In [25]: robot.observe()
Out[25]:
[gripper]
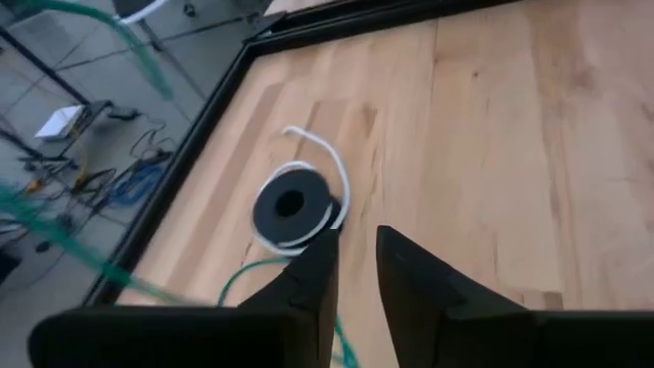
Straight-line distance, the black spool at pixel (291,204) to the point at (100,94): 3.274 metres.
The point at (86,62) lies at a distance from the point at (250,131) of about 4.124 metres.
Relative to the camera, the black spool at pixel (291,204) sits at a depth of 0.269 metres.
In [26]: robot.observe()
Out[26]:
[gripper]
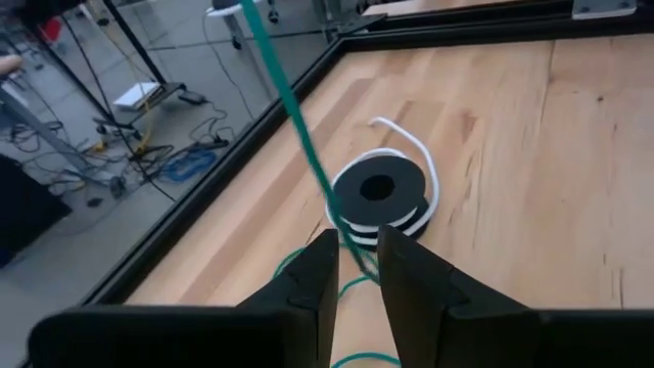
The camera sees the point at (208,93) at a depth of 2.554 metres.
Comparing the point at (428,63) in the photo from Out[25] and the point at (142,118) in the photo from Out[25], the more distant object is the point at (142,118) in the photo from Out[25].
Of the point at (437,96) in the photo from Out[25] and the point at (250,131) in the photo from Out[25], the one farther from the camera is the point at (250,131) in the photo from Out[25].
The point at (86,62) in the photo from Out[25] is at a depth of 3.454 metres.
